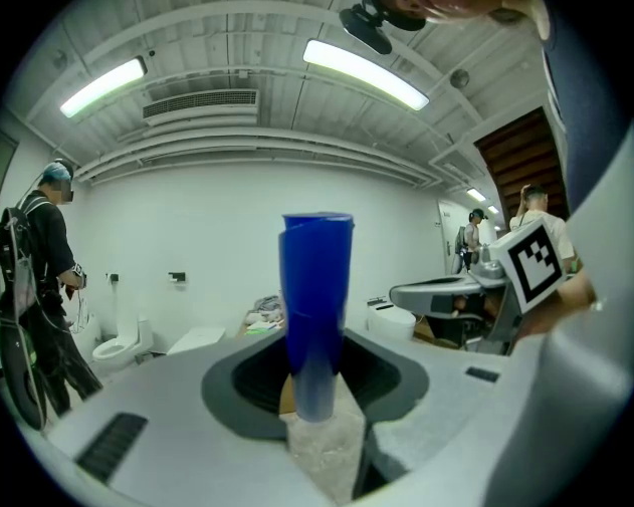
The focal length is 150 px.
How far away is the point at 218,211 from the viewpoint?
4.932 feet

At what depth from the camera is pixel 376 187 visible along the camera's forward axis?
2207 millimetres

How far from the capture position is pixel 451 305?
0.380 ft

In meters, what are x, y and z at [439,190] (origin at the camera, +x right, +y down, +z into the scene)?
(2.909, -1.497, 2.856)

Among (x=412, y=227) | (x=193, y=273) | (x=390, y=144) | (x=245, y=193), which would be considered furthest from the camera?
(x=412, y=227)

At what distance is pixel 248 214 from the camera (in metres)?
1.608

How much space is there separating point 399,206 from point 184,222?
3.080 metres

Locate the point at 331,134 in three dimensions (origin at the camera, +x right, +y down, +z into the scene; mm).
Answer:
(193, -1637, 1744)

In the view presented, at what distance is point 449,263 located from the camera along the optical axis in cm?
268.0

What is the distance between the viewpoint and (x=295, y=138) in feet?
4.533

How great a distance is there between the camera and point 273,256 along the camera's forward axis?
1.659m

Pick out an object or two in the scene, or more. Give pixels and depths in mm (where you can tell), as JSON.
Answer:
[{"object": "bottle", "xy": [314, 287], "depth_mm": 71}, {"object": "box", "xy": [265, 316], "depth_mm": 1233}, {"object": "person", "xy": [40, 287]}, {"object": "toilet", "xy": [118, 349]}]

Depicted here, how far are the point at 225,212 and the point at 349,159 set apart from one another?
1.834 m

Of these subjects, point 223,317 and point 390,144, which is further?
point 390,144

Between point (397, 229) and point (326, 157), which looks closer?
point (326, 157)

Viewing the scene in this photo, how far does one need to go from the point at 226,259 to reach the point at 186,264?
0.473 m

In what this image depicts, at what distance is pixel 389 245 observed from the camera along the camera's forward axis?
85.46 inches

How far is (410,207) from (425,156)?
977mm
